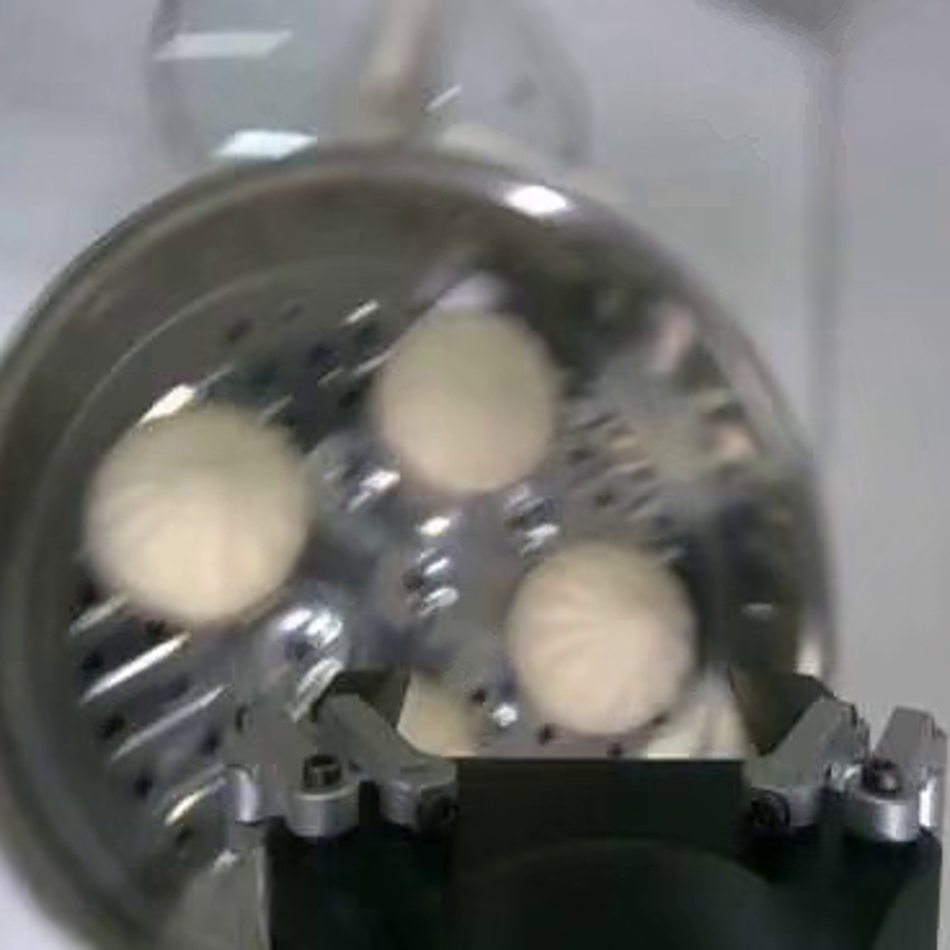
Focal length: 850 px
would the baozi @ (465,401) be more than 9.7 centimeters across nope
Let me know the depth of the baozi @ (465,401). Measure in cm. It's roughly 32.7 centimeters from the lens.
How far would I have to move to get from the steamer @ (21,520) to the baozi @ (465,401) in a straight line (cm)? roughly 15.6 centimeters
